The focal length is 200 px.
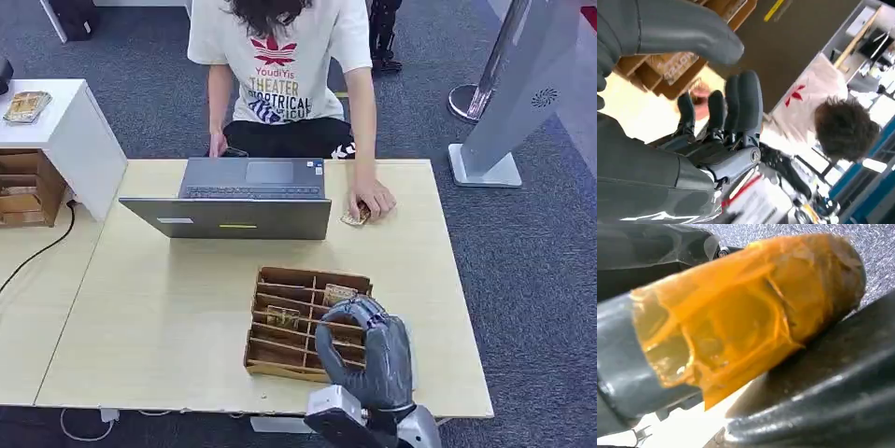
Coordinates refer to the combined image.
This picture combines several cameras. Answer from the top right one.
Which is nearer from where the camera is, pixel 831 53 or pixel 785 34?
pixel 785 34

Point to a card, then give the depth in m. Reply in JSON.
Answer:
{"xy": [678, 63], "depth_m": 0.261}

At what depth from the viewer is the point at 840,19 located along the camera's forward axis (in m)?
0.310

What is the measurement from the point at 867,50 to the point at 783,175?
6.542 ft

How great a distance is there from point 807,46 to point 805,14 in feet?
0.223

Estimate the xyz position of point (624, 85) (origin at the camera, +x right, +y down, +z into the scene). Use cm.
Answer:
(-22.9, -5.0, 37.4)

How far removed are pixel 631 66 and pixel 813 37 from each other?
0.269 m

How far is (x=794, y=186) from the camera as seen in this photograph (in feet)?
5.979

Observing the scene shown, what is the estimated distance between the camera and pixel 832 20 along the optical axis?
317 millimetres

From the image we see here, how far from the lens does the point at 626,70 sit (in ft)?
0.771

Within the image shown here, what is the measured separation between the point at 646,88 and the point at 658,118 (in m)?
0.280

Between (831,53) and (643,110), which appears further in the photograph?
(831,53)

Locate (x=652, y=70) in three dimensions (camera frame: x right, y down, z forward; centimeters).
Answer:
(-12.7, -5.5, 26.9)

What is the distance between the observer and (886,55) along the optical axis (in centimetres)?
262.8

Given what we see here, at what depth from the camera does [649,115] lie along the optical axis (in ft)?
1.602

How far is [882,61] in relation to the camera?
268.5 cm

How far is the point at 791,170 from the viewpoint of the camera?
1.956m
